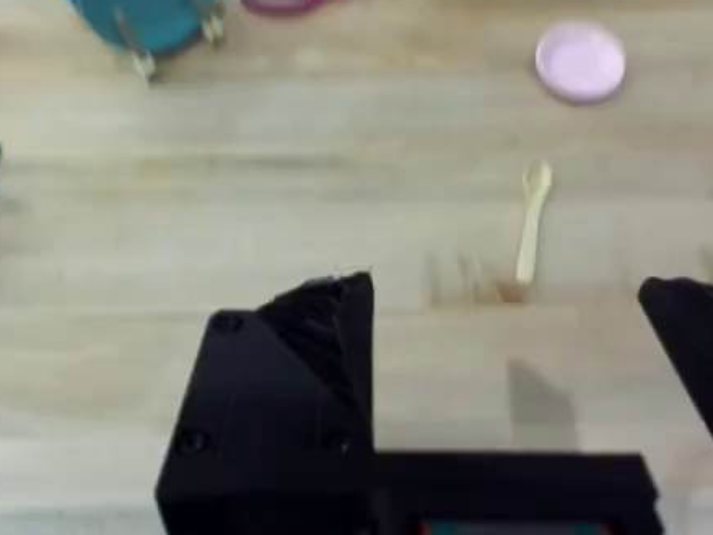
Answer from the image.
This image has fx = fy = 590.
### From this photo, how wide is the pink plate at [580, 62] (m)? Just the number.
0.082

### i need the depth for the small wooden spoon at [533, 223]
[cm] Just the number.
48.0

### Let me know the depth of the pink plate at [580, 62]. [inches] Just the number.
20.9

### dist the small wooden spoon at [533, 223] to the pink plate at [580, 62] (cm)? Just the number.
16.5

